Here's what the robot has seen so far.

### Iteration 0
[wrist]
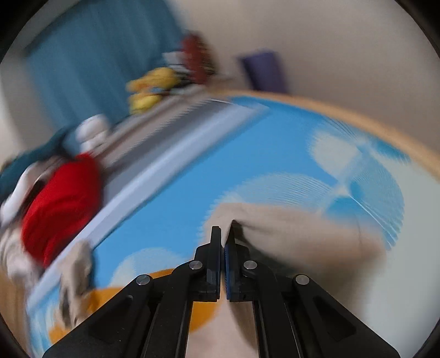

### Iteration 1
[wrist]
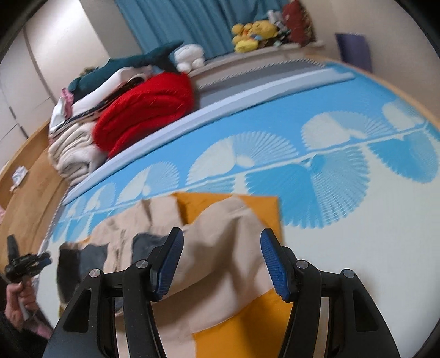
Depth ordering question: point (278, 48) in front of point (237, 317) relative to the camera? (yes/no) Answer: No
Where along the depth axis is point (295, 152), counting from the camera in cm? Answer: 32.9 cm
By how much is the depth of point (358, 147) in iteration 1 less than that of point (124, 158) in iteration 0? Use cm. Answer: 61.8 cm
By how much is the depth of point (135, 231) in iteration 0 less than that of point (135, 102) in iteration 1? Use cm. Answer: 19.8 cm
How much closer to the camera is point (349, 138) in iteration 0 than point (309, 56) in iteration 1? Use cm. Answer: 45.4 cm
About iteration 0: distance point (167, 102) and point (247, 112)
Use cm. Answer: 56.2 cm
